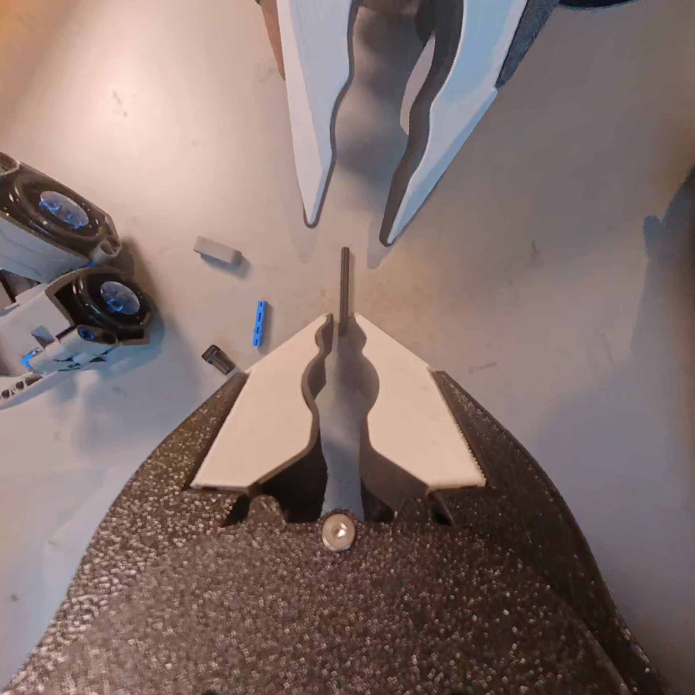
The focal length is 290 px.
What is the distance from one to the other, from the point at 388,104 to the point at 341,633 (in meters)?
0.212

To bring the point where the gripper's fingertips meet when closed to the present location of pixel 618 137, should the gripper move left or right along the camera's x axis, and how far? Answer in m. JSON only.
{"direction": "right", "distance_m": 0.152}

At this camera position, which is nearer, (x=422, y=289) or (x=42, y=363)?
(x=42, y=363)

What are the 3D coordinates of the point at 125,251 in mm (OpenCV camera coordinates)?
(-117, -50, 153)

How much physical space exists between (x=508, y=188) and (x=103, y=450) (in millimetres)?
257

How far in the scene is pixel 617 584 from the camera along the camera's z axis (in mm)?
156

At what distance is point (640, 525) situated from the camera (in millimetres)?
158

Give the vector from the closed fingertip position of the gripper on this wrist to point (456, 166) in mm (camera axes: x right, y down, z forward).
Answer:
(60, -85, 8)

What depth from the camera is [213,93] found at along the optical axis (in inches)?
6.19

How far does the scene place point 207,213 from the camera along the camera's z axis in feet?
0.511

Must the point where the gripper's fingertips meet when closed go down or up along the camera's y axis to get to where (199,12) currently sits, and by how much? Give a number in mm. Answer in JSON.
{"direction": "up", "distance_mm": 167}

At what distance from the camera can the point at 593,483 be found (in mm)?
158

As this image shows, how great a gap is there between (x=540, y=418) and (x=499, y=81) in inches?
6.00

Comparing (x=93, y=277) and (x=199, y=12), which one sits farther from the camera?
(x=199, y=12)

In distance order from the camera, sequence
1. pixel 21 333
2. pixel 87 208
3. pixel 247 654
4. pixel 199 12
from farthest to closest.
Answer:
pixel 199 12, pixel 87 208, pixel 21 333, pixel 247 654

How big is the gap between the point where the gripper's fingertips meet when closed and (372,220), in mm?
57

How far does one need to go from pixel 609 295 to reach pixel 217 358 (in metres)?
0.214

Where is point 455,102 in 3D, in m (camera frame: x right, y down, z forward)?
(0.038, -0.086, 0.103)

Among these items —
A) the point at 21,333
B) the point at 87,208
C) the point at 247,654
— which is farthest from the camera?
the point at 87,208

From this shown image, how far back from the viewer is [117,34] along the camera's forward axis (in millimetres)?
156

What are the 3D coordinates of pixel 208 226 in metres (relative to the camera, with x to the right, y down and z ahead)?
(-0.074, -0.065, 0.155)

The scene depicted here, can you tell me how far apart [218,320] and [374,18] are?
18.7cm

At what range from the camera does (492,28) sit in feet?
0.305

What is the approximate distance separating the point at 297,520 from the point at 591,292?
0.660ft

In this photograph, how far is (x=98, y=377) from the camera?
0.151 meters

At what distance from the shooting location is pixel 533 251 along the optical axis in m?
0.161

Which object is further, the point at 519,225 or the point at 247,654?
the point at 519,225
